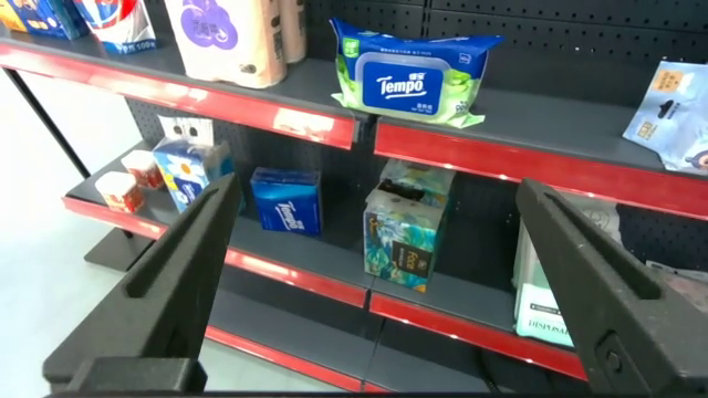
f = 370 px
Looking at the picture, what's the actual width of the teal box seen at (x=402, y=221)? I'd say 13.3 centimetres.
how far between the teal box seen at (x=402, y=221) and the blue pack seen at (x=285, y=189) Somewhere around 28.2 centimetres.
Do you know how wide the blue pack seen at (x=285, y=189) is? I'd say 14.3 centimetres.
